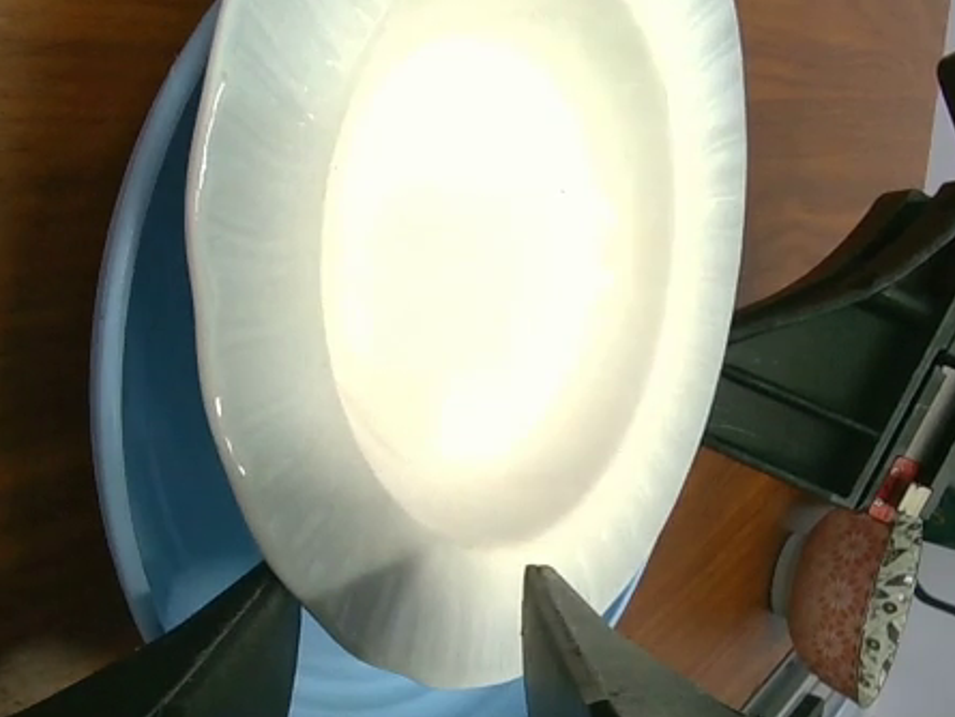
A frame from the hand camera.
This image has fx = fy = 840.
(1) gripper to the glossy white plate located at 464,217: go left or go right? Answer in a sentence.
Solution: The glossy white plate located at 464,217 is positioned to the gripper's right.
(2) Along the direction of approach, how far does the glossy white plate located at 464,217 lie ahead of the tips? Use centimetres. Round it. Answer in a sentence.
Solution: Ignoring sideways offset, the glossy white plate located at 464,217 is ahead of the fingertips along the gripper's pointing direction by 8 cm.
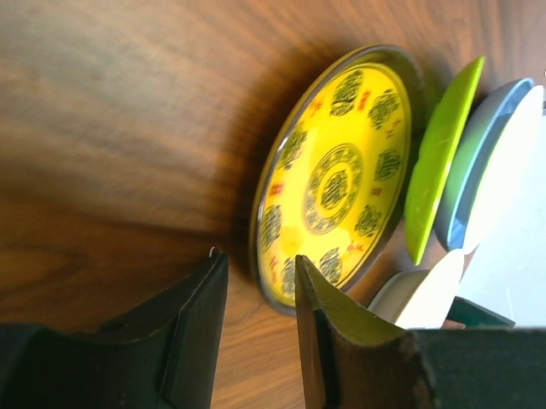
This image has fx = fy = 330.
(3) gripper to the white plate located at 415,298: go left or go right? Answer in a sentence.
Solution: The white plate located at 415,298 is positioned to the gripper's right.
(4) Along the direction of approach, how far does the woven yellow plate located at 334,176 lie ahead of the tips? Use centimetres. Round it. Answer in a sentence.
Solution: Ignoring sideways offset, the woven yellow plate located at 334,176 is ahead of the fingertips along the gripper's pointing direction by 5 cm.
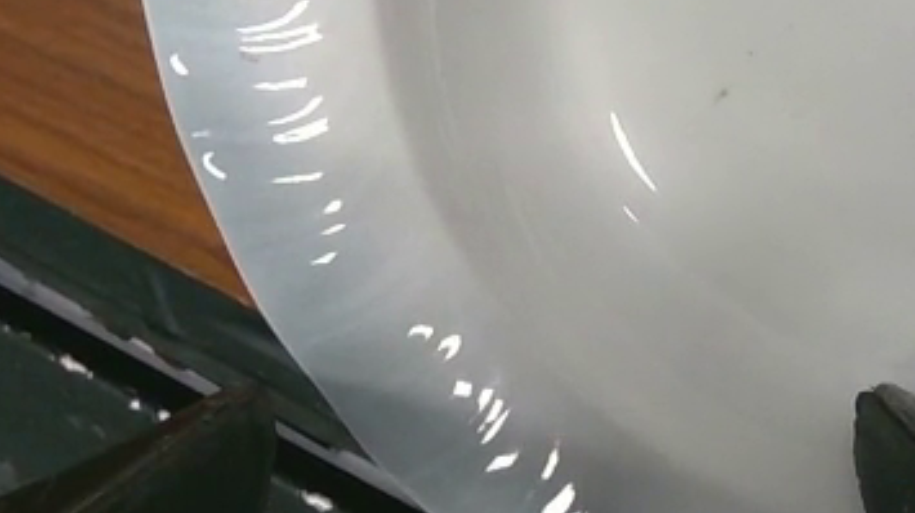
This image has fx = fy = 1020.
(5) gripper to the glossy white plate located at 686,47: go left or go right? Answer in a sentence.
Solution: The glossy white plate is positioned to the gripper's right.
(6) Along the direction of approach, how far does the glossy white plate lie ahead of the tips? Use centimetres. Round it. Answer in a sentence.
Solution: Ignoring sideways offset, the glossy white plate is ahead of the fingertips along the gripper's pointing direction by 4 cm.
